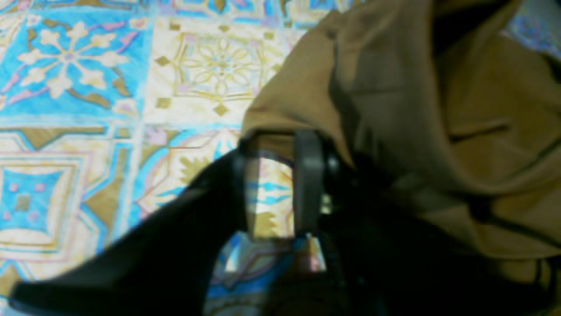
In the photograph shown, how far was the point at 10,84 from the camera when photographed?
12.7 centimetres
